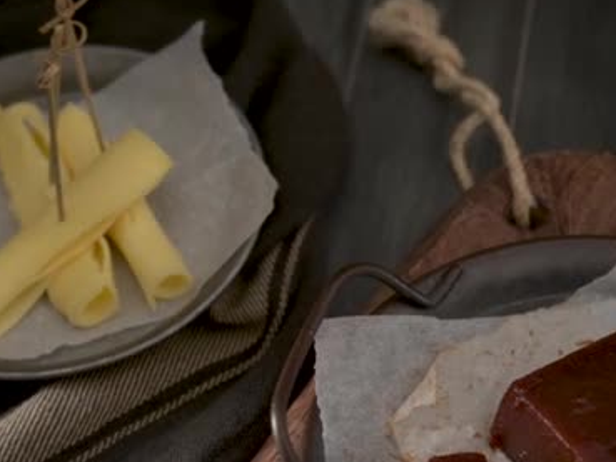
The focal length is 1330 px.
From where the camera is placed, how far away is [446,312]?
0.58m

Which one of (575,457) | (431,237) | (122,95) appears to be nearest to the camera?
(575,457)

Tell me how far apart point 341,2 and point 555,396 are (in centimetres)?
56

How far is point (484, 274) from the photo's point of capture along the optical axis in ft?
1.93

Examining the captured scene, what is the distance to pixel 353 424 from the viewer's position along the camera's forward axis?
1.79 feet

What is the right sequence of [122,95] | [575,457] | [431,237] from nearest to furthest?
1. [575,457]
2. [431,237]
3. [122,95]

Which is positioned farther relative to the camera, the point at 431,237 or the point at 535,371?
the point at 431,237

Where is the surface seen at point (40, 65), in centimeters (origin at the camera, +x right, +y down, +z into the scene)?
(-16, -10, 81)

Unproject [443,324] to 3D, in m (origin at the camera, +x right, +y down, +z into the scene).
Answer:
(0.06, 0.04, 0.57)

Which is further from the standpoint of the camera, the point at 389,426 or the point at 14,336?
the point at 14,336

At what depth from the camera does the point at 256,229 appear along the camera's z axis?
72 centimetres

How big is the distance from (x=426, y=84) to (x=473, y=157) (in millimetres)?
75

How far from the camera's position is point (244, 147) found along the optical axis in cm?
76

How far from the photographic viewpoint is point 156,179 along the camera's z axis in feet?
2.33

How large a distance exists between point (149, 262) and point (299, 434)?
0.52 feet

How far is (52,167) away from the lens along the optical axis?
2.27 feet

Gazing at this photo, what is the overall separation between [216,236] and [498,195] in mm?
159

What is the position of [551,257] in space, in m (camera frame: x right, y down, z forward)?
(0.11, 0.01, 0.59)

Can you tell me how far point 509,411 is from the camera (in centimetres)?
52

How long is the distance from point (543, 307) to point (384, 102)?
37cm

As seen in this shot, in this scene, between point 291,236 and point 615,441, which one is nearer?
point 615,441

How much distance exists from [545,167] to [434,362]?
16cm

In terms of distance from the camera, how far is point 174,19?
87 centimetres
